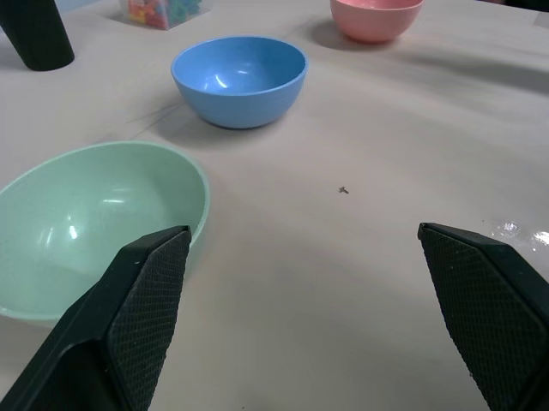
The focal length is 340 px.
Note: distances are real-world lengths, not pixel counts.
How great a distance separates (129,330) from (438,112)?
40.8 cm

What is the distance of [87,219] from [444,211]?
284mm

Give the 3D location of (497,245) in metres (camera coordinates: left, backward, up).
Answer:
(-0.049, -0.074, -0.008)

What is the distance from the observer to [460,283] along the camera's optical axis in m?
0.081

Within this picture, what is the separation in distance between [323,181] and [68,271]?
21.1 centimetres

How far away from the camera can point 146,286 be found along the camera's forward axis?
6.9 centimetres

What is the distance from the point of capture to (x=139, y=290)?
6.6 cm

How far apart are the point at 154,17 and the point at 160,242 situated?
0.608m

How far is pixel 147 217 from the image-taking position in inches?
10.35

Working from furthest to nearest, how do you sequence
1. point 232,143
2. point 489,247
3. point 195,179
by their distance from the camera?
point 232,143
point 195,179
point 489,247

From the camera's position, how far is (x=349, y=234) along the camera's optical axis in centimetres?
26.4

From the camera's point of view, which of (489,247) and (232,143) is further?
(232,143)

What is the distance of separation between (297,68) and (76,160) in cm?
22.3

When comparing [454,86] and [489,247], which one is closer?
[489,247]

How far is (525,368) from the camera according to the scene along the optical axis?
60 millimetres

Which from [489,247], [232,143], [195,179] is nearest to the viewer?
[489,247]

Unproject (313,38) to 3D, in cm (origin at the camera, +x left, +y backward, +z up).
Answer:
(-6.1, -53.2, 26.8)

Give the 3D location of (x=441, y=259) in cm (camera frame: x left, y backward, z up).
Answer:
(-4.5, -9.1, -1.4)

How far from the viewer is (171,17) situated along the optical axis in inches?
22.68

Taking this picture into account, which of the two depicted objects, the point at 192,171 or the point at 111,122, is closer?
the point at 192,171

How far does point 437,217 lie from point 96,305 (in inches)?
10.66

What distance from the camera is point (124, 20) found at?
60.9 centimetres

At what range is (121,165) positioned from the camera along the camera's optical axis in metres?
0.272
